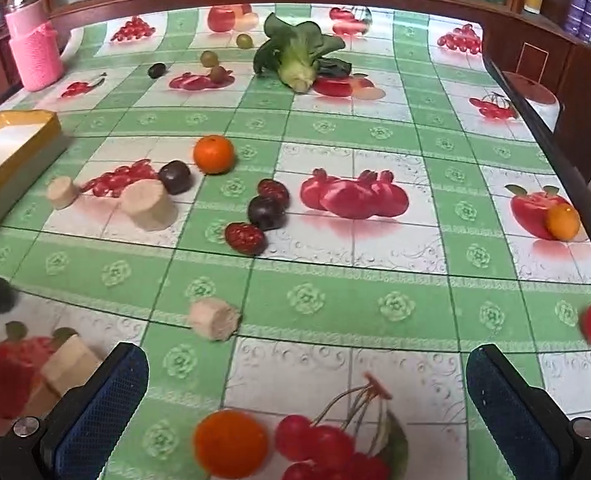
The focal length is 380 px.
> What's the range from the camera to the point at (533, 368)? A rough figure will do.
Looks like 0.20 m.
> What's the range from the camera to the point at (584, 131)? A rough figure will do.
Looks like 1.16 m.
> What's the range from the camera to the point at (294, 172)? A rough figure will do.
Looks like 0.32 m.
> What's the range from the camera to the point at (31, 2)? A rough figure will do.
Looks like 0.39 m.
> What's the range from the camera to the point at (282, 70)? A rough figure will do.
Looks like 0.41 m.
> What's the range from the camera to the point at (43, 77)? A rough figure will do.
Looks like 0.47 m.
